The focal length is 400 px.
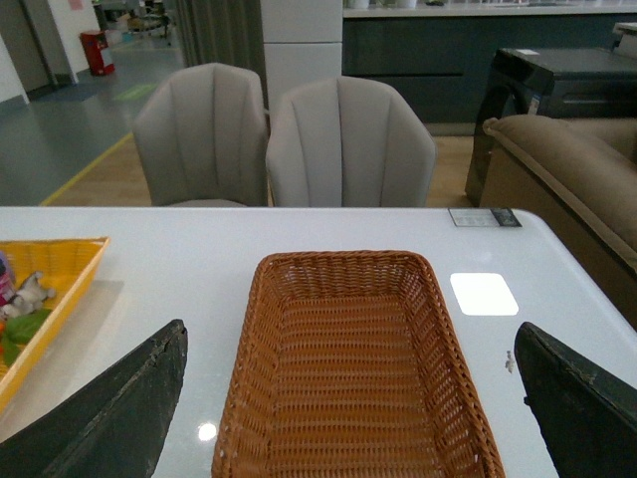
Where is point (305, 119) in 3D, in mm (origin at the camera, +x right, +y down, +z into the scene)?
(-36, -340, 1088)

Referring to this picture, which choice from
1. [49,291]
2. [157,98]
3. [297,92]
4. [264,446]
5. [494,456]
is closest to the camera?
[494,456]

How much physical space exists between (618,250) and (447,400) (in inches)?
32.91

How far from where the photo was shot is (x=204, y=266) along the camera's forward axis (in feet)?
2.228

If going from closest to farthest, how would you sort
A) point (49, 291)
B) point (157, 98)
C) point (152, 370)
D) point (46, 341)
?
point (152, 370), point (46, 341), point (49, 291), point (157, 98)

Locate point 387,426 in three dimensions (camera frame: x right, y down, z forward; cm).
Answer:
(7.4, 19.5, 42.0)

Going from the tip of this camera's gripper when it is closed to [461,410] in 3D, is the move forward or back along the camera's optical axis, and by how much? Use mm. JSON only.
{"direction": "forward", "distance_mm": 282}

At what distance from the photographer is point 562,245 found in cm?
73.7

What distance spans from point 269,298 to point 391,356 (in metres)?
0.177

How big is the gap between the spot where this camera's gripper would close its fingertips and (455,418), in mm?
349

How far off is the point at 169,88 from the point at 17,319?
39.08 inches

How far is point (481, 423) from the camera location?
0.359m

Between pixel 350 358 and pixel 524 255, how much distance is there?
41.0 centimetres

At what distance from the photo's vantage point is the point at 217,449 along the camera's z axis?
0.339m

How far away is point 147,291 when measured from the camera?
62.6 cm

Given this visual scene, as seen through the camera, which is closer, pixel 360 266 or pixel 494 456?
pixel 494 456

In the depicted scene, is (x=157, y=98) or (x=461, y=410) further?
(x=157, y=98)

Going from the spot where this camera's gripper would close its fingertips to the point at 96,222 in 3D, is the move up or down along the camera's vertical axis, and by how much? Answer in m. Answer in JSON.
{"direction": "up", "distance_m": 0.066}

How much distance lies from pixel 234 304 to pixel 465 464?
369 mm

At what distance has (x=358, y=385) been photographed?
18.18 inches

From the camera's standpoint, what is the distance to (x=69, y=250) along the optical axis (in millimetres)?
632

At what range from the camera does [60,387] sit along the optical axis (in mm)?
477

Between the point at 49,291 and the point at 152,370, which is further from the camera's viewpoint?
the point at 49,291

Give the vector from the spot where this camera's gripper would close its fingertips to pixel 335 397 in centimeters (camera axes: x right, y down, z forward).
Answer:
(1.2, 15.3, 34.9)

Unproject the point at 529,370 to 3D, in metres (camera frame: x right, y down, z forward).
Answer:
(0.050, 0.030, 0.093)

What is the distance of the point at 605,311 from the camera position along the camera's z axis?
594 mm

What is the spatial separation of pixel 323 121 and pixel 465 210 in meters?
0.469
